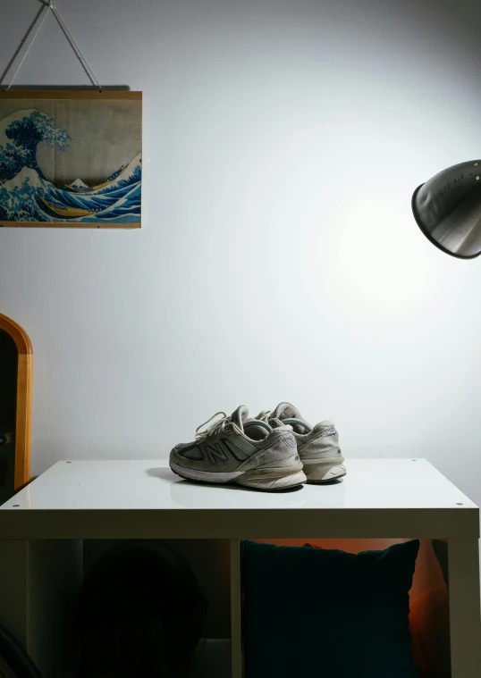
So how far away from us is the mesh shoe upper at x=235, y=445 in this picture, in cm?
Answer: 172
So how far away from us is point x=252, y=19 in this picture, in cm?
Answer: 209
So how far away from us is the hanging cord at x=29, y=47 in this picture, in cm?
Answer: 209
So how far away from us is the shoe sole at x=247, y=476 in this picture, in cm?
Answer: 171
